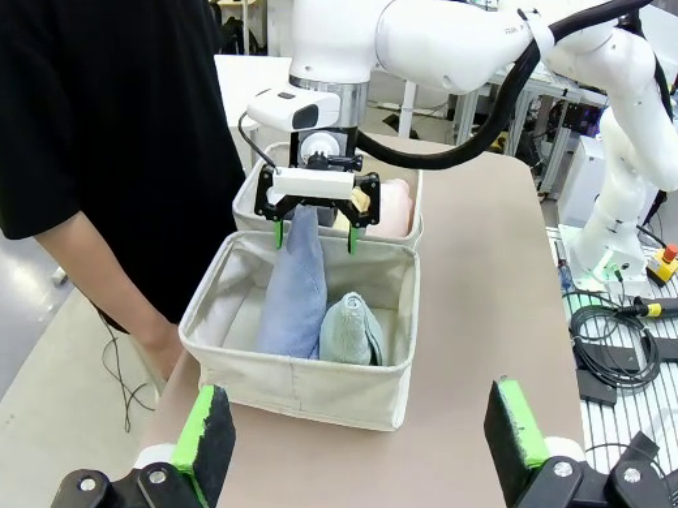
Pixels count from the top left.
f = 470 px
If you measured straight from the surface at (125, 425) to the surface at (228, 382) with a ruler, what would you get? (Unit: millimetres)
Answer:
1141 millimeters
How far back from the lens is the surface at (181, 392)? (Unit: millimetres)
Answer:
604 millimeters
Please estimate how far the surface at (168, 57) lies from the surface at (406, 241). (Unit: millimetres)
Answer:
415 millimeters
